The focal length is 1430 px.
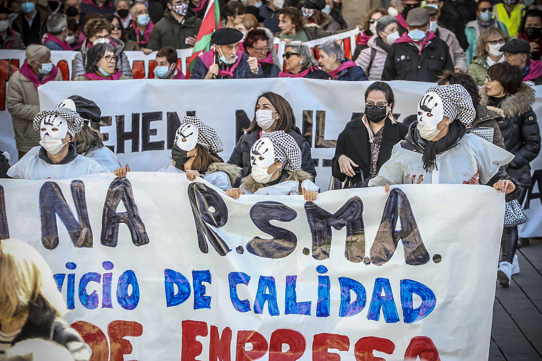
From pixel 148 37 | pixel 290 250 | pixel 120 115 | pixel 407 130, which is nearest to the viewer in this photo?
pixel 290 250

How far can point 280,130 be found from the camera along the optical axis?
1152 centimetres

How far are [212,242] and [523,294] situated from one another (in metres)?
3.87

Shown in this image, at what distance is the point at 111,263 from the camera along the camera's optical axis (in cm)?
911

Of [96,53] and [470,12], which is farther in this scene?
[470,12]

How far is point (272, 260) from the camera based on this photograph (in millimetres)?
8898

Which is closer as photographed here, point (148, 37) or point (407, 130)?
point (407, 130)

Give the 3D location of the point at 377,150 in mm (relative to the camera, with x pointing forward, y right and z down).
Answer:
(11273, 840, -240)

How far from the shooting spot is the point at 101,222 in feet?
30.1

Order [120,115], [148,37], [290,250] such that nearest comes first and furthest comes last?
[290,250], [120,115], [148,37]

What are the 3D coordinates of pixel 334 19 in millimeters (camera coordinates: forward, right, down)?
(21766, 965, -2454)

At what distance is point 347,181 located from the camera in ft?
38.2

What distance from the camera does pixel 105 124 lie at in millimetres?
14047

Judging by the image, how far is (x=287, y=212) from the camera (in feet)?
29.3

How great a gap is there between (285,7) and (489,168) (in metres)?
9.42

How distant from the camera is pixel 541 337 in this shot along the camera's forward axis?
1033cm

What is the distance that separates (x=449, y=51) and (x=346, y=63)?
5.39 feet

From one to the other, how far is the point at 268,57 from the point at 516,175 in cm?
443

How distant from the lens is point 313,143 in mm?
14344

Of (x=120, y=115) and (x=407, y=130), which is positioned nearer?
(x=407, y=130)

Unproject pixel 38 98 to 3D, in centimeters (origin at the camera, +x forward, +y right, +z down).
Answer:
(1551, -252, -89)

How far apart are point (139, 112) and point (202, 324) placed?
5632mm

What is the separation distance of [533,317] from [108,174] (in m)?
3.69
